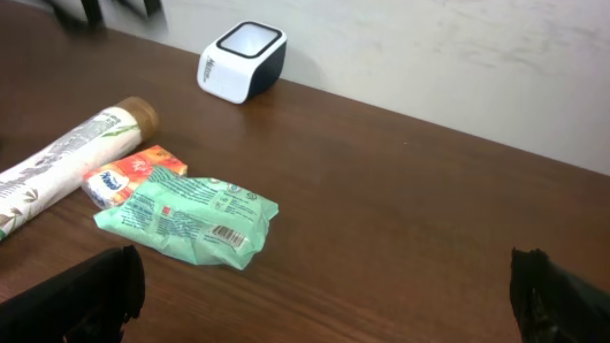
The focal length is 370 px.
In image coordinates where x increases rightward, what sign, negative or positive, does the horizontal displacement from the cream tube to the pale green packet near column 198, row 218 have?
Positive.
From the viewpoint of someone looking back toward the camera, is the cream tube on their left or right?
Right.
